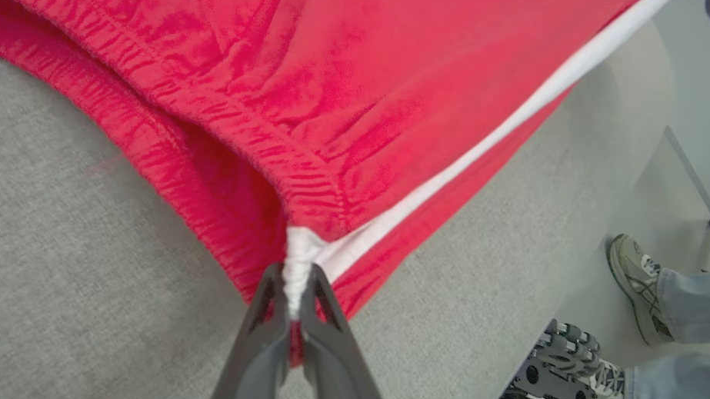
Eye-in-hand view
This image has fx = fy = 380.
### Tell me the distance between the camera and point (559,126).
The z-distance from the camera to point (559,126) is 33.6 centimetres.

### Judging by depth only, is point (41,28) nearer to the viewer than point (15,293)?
Nope.

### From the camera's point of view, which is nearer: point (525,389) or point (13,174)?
Between point (525,389) and point (13,174), the one that comes first in depth is point (13,174).

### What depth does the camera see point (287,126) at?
The range from the camera to point (287,126) is 16.5 centimetres.

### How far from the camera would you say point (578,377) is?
The distance from the camera to point (578,377) comes out to 54.4 centimetres.

